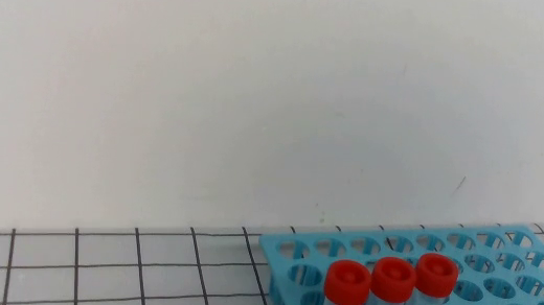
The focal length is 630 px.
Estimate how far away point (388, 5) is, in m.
0.524
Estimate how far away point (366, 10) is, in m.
0.522
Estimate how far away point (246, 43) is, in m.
0.515
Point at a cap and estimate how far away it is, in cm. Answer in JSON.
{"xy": [347, 278], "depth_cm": 42.8}
